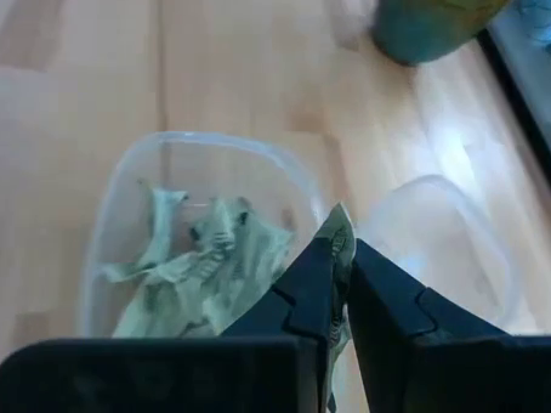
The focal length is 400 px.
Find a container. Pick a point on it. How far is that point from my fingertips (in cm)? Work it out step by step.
Where the fingertips would meet: at (347, 259), depth ≈ 10.9 cm
Container: at (425, 226), depth ≈ 28.0 cm
Forward = object depth - fingertip depth = 28.0 - 10.9 = 17.1 cm
Right of the fingertips ≈ 7.1 cm
Down from the fingertips ≈ 0.6 cm
Straight-line distance = √(forward² + right² + down²) = √(17.1² + 7.1² + 0.6²) = 18.5 cm
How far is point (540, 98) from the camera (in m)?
2.338
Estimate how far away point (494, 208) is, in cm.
32.4
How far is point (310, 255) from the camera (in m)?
0.094
